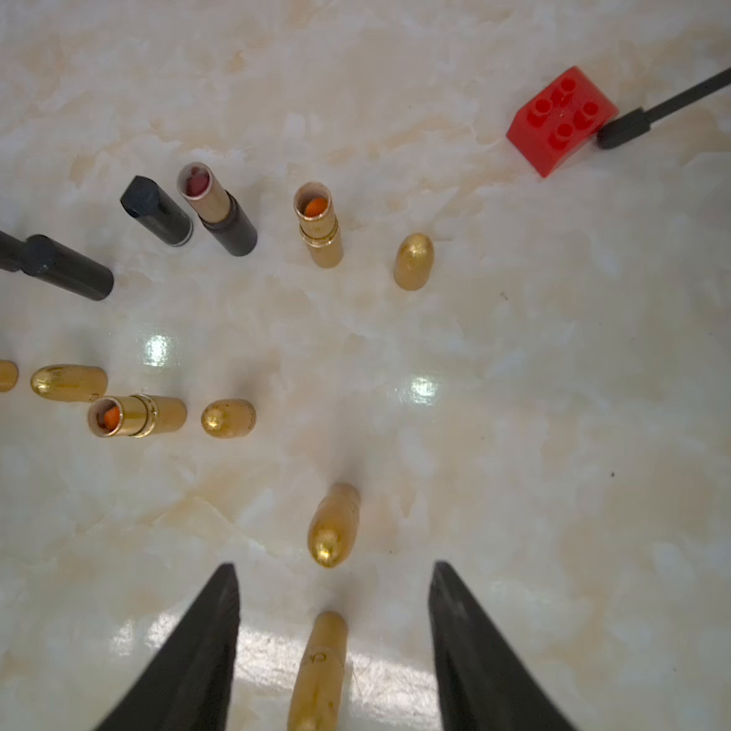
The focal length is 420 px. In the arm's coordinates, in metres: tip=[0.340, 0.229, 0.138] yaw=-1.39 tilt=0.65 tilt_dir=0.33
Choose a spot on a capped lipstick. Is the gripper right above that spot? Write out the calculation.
Capped lipstick: pixel (319, 674)
Where the gripper would land: (358, 514)
Gap right in the image ≈ -0.017 m
Gap up in the image ≈ -0.057 m
Image right, in the arm's axes = (cos(yaw), sin(yaw)) = (cos(-1.39), sin(-1.39)) = (0.180, -0.984)
Image up, in the arm's axes = (-sin(yaw), cos(yaw)) = (0.984, 0.180)
Move = gap right × image right + gap up × image up = -0.017 × (0.180, -0.984) + (-0.057) × (0.984, 0.180) = (-0.059, 0.006) m
Goal = tip + move = (0.340, 0.229) + (-0.059, 0.006) = (0.281, 0.235) m
Distance to move = √((-0.059)² + 0.006²) = 0.059 m
Lined up (within 0.02 m)? 0.059 ≥ 0.02, so no
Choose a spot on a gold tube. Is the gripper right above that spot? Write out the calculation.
Gold tube: pixel (319, 224)
Where the gripper would land: (358, 514)
Gap right in the image ≈ -0.015 m
Gap up in the image ≈ 0.117 m
Image right, in the arm's axes = (cos(yaw), sin(yaw)) = (cos(-1.39), sin(-1.39)) = (0.180, -0.984)
Image up, in the arm's axes = (-sin(yaw), cos(yaw)) = (0.984, 0.180)
Move = gap right × image right + gap up × image up = -0.015 × (0.180, -0.984) + 0.117 × (0.984, 0.180) = (0.112, 0.036) m
Goal = tip + move = (0.340, 0.229) + (0.112, 0.036) = (0.452, 0.265) m
Distance to move = √(0.112² + 0.036²) = 0.118 m
Lined up (within 0.02 m)? 0.118 ≥ 0.02, so no
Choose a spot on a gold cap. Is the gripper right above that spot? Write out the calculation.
Gold cap: pixel (413, 260)
Where the gripper would land: (358, 514)
Gap right in the image ≈ 0.026 m
Gap up in the image ≈ 0.110 m
Image right, in the arm's axes = (cos(yaw), sin(yaw)) = (cos(-1.39), sin(-1.39)) = (0.180, -0.984)
Image up, in the arm's axes = (-sin(yaw), cos(yaw)) = (0.984, 0.180)
Move = gap right × image right + gap up × image up = 0.026 × (0.180, -0.984) + 0.110 × (0.984, 0.180) = (0.113, -0.006) m
Goal = tip + move = (0.340, 0.229) + (0.113, -0.006) = (0.453, 0.223) m
Distance to move = √(0.113² + (-0.006)²) = 0.113 m
Lined up (within 0.02 m)? 0.113 ≥ 0.02, so no
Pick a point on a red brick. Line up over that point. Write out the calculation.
Red brick: pixel (559, 121)
Where the gripper would land: (358, 514)
Gap right in the image ≈ 0.105 m
Gap up in the image ≈ 0.183 m
Image right, in the arm's axes = (cos(yaw), sin(yaw)) = (cos(-1.39), sin(-1.39)) = (0.180, -0.984)
Image up, in the arm's axes = (-sin(yaw), cos(yaw)) = (0.984, 0.180)
Move = gap right × image right + gap up × image up = 0.105 × (0.180, -0.984) + 0.183 × (0.984, 0.180) = (0.199, -0.070) m
Goal = tip + move = (0.340, 0.229) + (0.199, -0.070) = (0.539, 0.159) m
Distance to move = √(0.199² + (-0.070)²) = 0.211 m
Lined up before the move (within 0.02 m)? 0.211 ≥ 0.02, so no
